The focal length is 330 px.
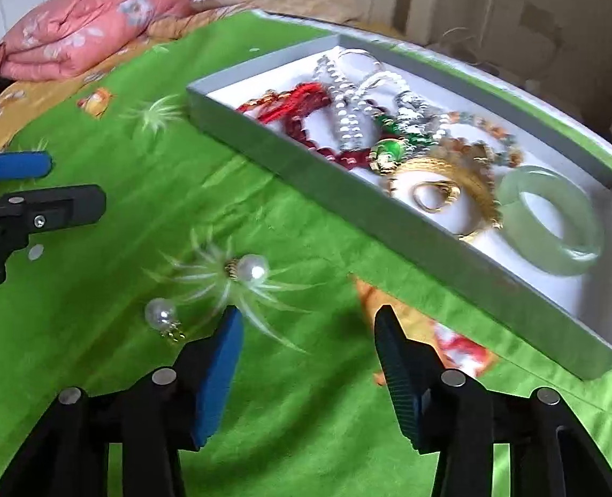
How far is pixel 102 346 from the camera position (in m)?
0.12

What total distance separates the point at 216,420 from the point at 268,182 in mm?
129

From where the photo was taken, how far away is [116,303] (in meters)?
0.13

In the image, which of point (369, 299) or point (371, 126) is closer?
point (369, 299)

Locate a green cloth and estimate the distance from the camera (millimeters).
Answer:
(307, 495), 90 millimeters

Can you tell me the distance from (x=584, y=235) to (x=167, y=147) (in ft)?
0.89

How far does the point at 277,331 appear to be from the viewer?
12.7cm

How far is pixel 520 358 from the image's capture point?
0.388 ft

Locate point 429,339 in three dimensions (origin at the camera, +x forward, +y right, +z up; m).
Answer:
(0.126, 0.051, -0.038)

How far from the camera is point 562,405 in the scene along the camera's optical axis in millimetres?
57

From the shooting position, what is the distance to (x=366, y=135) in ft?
0.67

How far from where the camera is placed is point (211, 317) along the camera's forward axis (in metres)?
0.13

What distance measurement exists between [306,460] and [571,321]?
0.372 ft

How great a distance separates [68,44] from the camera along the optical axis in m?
0.62

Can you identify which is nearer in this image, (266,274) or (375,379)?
(375,379)

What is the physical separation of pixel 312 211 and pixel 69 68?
99.7cm

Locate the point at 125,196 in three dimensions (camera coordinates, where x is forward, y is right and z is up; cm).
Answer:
(16.9, -10.5, 2.9)

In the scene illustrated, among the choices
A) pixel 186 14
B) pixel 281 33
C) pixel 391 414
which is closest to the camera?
pixel 391 414

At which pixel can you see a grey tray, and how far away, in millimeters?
(413, 250), 141 millimeters
